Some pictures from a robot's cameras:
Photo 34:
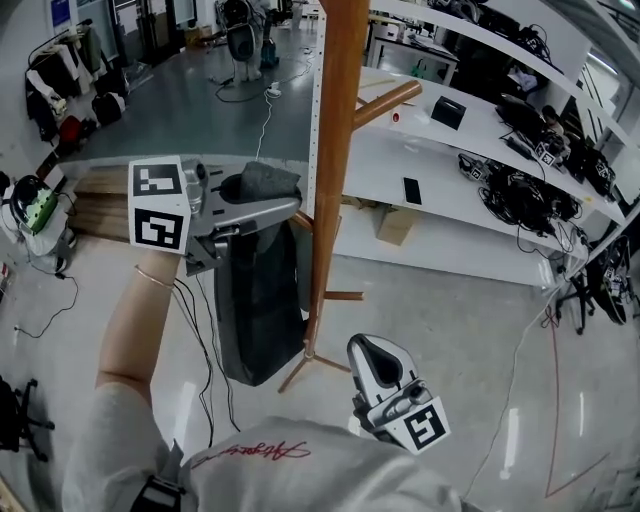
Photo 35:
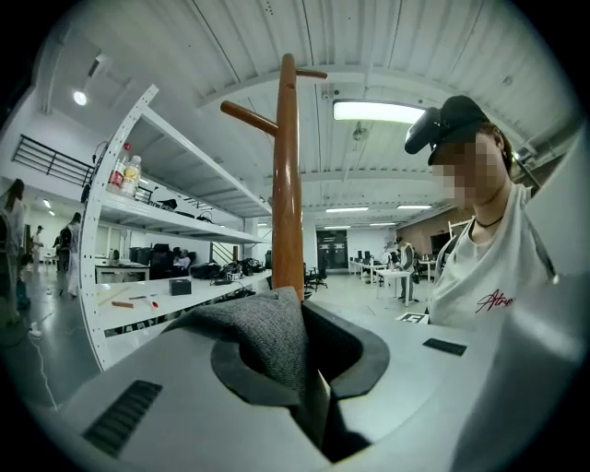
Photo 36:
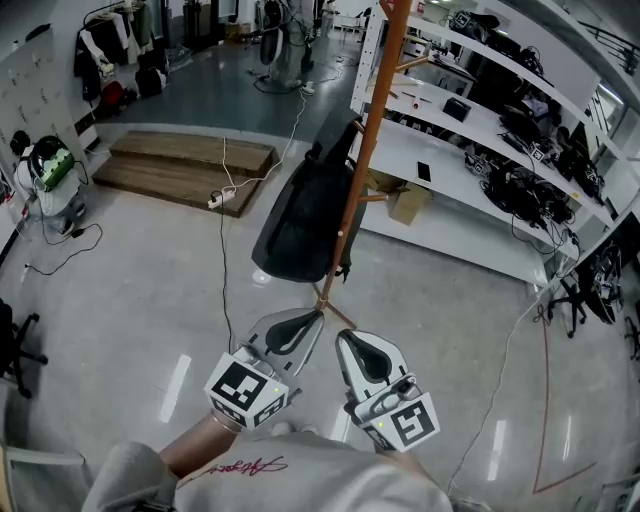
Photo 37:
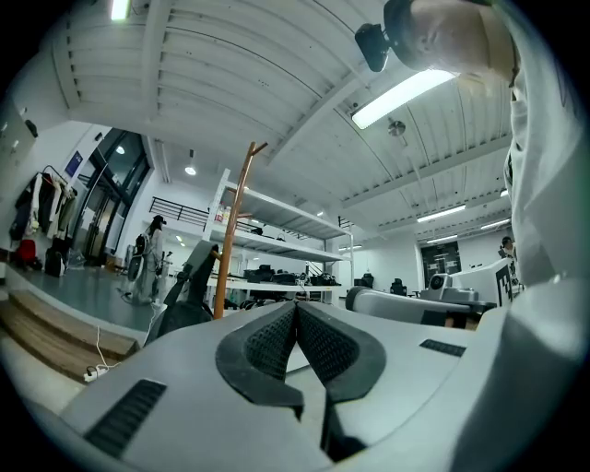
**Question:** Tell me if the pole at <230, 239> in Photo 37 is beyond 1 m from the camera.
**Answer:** No

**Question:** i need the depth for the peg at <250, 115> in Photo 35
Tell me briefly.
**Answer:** The camera is 0.14 m from the peg at <250, 115> in Photo 35.

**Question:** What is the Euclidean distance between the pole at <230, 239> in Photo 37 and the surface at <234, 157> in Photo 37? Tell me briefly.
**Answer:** It comes to 1.94 m.

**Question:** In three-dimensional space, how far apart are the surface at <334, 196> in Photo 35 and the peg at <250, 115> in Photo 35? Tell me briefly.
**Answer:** ~4.07 m

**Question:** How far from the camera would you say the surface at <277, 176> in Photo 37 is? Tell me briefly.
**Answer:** Looks like 2.38 m.

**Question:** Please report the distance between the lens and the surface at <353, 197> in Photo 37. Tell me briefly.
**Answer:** Approximately 2.92 m.

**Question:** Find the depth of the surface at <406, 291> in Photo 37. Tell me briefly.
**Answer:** Maybe 3.74 m.

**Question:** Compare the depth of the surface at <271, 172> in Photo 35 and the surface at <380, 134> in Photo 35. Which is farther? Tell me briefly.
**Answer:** The farther one is the surface at <271, 172> in Photo 35.

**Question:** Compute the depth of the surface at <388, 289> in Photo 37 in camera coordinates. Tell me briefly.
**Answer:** 4.42 m, roughly.

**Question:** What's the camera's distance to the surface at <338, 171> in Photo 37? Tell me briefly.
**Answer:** Depth: 2.23 m.

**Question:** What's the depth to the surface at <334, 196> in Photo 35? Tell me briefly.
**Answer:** Close to 3.91 m.

